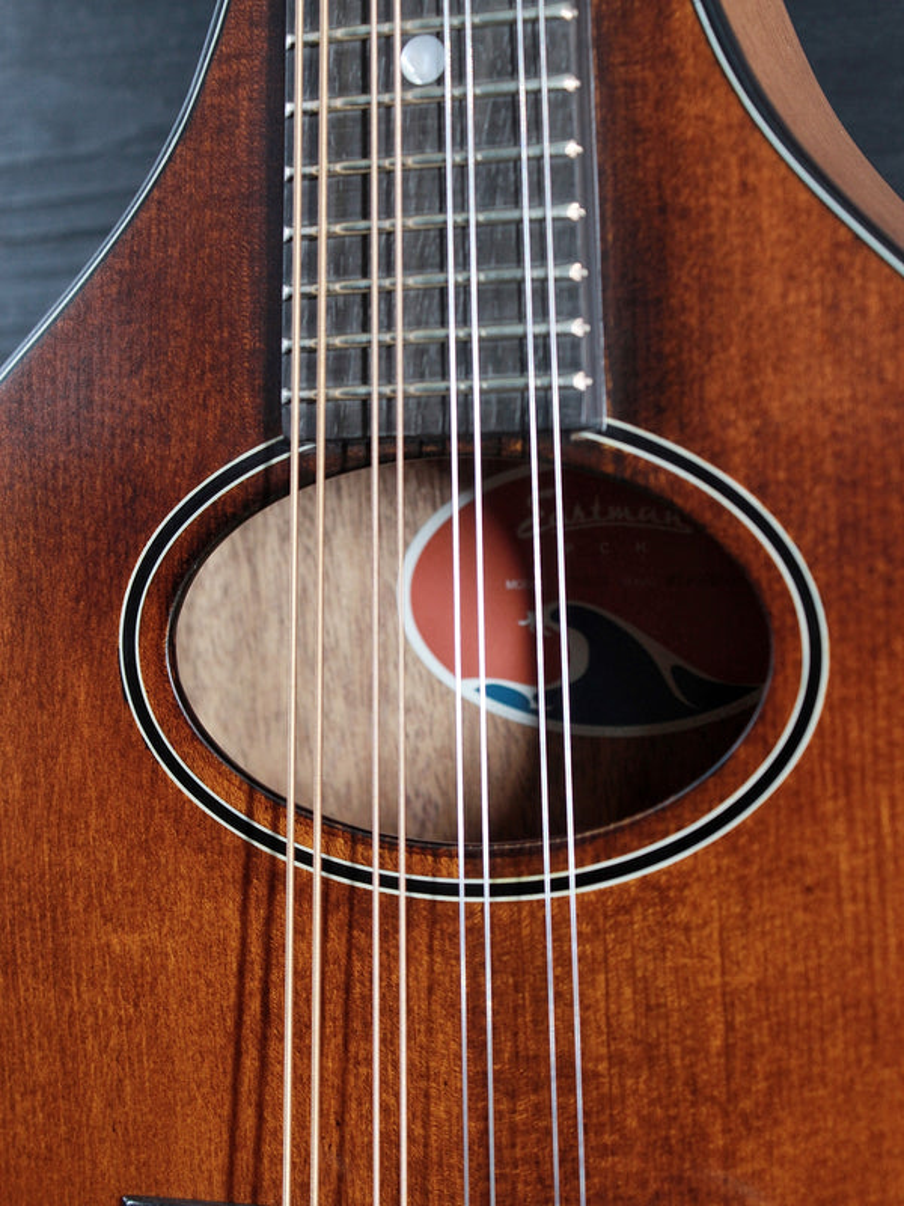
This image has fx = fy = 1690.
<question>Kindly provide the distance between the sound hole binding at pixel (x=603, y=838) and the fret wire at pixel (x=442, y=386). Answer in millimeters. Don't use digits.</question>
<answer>sixty-six millimetres</answer>
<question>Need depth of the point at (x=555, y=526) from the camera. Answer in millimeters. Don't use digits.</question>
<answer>two hundred sixty-nine millimetres</answer>
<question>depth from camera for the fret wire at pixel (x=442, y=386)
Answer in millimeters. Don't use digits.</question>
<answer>two hundred thirty-six millimetres</answer>
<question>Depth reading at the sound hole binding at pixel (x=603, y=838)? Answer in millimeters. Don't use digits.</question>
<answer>two hundred twenty-eight millimetres</answer>
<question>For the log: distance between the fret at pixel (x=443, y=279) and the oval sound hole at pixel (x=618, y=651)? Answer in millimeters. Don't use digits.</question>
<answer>sixty-eight millimetres</answer>
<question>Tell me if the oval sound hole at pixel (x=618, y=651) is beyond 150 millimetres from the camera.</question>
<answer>yes</answer>
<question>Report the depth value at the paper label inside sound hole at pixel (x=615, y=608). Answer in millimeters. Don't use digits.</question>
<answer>two hundred sixty-nine millimetres</answer>
